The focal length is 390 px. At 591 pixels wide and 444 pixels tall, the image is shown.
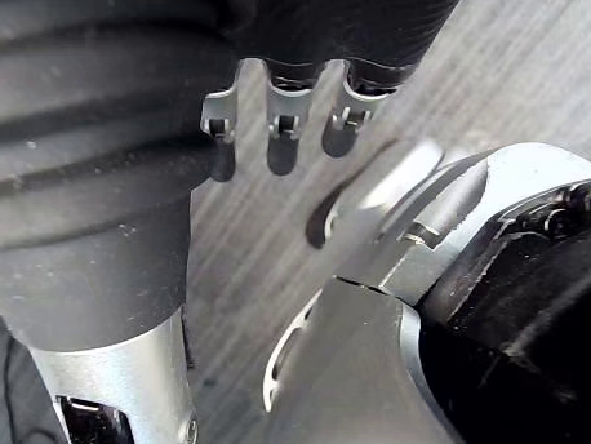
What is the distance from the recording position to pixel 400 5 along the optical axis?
0.083m

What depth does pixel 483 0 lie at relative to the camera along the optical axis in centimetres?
56.5

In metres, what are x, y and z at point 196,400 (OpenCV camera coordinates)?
(-0.172, 0.314, 0.647)

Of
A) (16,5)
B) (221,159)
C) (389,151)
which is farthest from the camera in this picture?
(389,151)

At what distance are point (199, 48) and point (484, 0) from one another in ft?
2.057

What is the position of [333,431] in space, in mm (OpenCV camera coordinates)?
(12, 64, 116)

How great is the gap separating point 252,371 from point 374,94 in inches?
22.68

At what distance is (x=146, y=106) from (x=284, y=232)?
0.562 m

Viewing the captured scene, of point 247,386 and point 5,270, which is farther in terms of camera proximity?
point 247,386

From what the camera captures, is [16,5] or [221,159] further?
[221,159]

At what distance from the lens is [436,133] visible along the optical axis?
0.582 meters

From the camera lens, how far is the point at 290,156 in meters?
0.196

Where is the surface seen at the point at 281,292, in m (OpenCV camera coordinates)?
(-0.022, 0.112, 0.617)

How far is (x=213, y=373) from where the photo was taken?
0.639m

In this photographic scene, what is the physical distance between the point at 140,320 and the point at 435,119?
58.4 cm

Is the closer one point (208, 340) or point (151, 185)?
point (151, 185)

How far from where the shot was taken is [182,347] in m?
0.069

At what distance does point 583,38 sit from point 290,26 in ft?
2.056

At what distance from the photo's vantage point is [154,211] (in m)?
0.051

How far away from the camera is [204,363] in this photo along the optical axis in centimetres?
63.8

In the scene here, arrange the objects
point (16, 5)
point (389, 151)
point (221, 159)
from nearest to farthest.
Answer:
point (16, 5) < point (221, 159) < point (389, 151)

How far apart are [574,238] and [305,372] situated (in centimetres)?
10.5

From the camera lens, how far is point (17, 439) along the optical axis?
0.694 m
